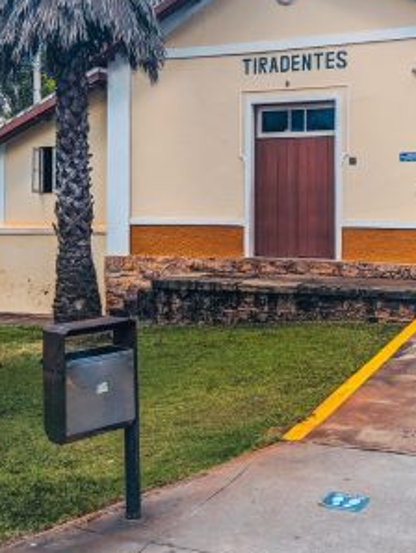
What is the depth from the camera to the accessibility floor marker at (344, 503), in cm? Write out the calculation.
Edges: (322, 498), (368, 504)
Physical size across the line of sight ~ 24.6 cm
Size in pixels = sqrt((368 - 322)**2 + (504 - 498)**2) = 46 px
Focal length ~ 790 px
Distance from the camera = focal length * physical size / size in pixels = 790 * 24.6 / 46 = 422.5 cm
